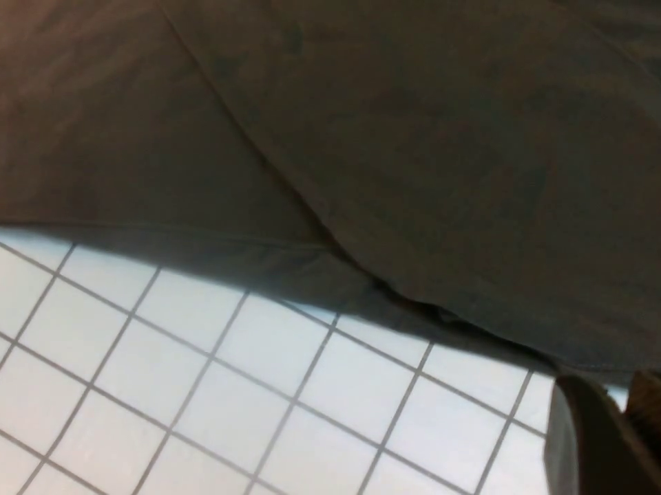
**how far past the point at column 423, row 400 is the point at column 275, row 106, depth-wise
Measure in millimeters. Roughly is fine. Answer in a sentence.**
The difference in camera distance, the point at column 275, row 106 minus the point at column 423, row 400, is 51 mm.

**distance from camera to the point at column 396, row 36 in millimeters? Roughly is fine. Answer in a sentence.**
The estimated depth of the point at column 396, row 36 from the camera is 351 mm.

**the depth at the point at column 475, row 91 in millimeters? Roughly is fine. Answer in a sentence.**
Along the camera's viewing axis, the point at column 475, row 91 is 335 mm out.

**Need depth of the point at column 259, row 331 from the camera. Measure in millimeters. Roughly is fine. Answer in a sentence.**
Looking through the camera, the point at column 259, row 331 is about 323 mm away.

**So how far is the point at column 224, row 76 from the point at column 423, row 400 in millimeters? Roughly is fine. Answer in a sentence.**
The point at column 423, row 400 lies at a distance from the point at column 224, row 76 of about 210 mm.

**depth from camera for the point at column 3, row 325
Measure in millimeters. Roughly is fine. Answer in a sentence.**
In this image, the depth of the point at column 3, row 325 is roughly 346 mm.

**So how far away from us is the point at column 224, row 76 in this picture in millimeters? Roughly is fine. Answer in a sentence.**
The point at column 224, row 76 lies at roughly 362 mm from the camera.

